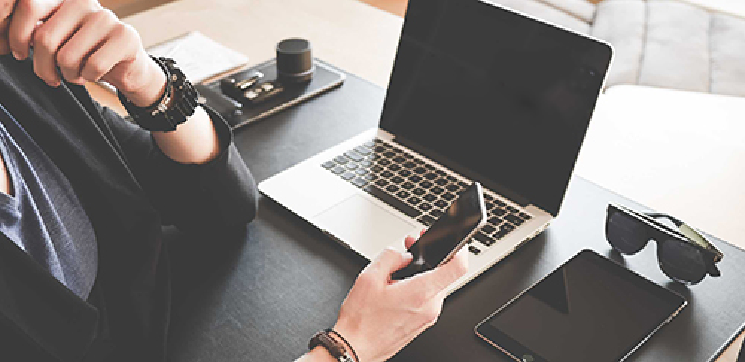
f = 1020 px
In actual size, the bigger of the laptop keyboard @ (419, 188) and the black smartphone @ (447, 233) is the laptop keyboard.
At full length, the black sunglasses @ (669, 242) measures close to 14.0 cm.
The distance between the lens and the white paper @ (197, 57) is 167.1 cm.
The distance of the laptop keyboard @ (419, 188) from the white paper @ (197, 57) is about 54.6 cm.
